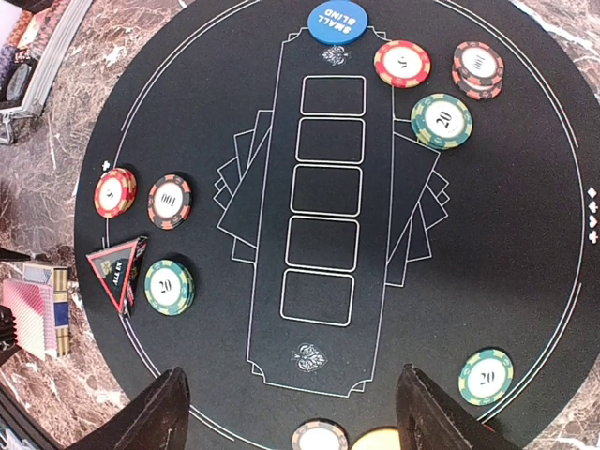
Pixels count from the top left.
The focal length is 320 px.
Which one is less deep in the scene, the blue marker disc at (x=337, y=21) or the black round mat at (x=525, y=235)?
The black round mat
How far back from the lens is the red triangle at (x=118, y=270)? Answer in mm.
233 mm
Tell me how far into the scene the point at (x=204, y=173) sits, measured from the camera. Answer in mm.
234 mm
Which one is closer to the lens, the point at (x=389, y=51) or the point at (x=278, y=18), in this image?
The point at (x=389, y=51)
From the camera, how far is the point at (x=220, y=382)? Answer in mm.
213 mm
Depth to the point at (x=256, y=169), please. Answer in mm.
224 mm
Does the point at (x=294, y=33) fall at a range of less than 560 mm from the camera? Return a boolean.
True
